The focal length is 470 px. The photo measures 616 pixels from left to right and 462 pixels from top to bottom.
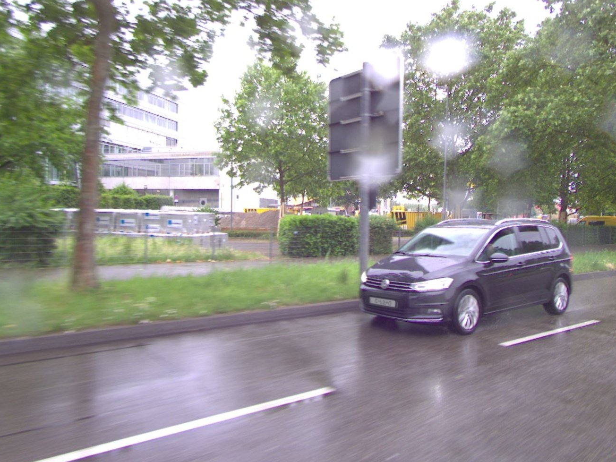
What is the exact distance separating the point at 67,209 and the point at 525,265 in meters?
26.2

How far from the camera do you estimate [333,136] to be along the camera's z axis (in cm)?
1259

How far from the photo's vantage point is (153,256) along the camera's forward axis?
1623 centimetres

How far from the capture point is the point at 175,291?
8.35 meters

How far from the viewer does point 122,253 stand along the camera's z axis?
52.2ft

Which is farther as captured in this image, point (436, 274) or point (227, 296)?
point (227, 296)

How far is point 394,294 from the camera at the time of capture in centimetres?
693

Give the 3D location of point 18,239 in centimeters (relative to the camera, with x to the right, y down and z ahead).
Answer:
(-864, 25, 1379)

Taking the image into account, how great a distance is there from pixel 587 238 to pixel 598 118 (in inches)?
655

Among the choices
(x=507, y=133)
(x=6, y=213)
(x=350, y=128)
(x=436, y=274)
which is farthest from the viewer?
(x=507, y=133)

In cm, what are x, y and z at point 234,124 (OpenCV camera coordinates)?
(-504, -698, 3189)

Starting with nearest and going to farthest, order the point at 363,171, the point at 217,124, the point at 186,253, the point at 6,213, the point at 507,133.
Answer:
the point at 363,171
the point at 6,213
the point at 186,253
the point at 507,133
the point at 217,124

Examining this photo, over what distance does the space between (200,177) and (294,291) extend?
61.7 m

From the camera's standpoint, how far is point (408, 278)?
6.85 metres

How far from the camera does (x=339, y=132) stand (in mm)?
12448

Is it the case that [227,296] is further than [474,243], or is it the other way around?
[474,243]

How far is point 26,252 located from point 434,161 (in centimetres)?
2152

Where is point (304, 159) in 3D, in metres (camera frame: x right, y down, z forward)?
(-0.24, -5.02, 34.10)

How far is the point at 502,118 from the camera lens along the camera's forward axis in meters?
21.7

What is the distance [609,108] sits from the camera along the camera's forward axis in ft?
64.0

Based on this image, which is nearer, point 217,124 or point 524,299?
point 524,299

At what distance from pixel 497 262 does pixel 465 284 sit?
2.78 ft

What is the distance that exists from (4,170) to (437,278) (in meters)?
18.1
